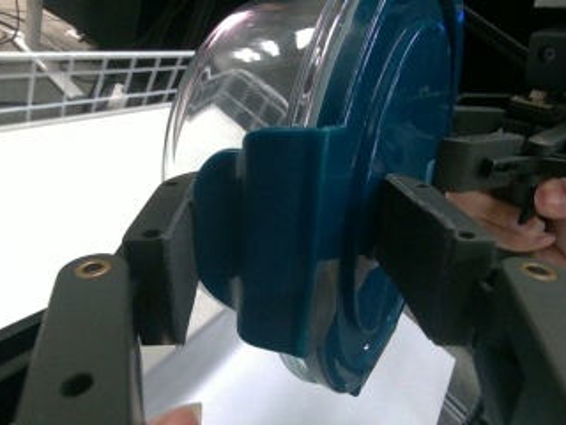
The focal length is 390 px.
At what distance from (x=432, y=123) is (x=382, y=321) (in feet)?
0.280

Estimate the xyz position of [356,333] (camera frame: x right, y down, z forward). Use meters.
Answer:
(0.026, 0.043, 0.136)

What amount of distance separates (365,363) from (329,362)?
1.43 inches

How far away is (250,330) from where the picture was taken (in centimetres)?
10.4

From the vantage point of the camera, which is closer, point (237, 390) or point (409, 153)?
point (409, 153)

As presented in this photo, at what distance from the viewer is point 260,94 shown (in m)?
0.114

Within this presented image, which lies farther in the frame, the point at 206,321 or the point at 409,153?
the point at 206,321

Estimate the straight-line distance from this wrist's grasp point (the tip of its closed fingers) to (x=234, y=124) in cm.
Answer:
3.3

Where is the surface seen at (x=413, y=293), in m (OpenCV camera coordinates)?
(0.031, 0.019, 0.094)

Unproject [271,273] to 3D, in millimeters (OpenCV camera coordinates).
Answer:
(-3, 16, 99)

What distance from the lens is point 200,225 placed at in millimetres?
103

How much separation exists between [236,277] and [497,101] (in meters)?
0.238

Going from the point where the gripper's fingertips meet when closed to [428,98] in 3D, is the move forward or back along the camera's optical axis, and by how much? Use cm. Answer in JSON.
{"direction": "forward", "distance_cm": 4.1}

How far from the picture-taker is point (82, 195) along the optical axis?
1.590 feet

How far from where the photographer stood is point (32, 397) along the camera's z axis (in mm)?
47

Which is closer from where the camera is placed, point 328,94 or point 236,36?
point 328,94

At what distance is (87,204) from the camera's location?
480 mm

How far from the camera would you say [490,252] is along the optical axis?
78mm

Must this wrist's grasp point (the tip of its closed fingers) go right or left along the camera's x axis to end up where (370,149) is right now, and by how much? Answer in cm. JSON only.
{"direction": "right", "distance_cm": 2.2}

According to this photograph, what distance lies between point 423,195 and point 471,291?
0.98 inches

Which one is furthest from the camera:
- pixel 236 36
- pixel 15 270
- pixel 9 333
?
pixel 15 270

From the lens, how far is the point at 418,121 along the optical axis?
14.6 cm

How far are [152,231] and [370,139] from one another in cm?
5.8

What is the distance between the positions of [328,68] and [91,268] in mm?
70

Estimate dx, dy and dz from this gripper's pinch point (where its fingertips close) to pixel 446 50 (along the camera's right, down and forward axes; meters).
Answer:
(0.062, -0.058, 0.041)

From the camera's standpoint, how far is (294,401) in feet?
1.438

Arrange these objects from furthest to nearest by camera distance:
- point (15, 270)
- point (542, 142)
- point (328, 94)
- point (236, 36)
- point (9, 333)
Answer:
point (15, 270), point (542, 142), point (236, 36), point (328, 94), point (9, 333)
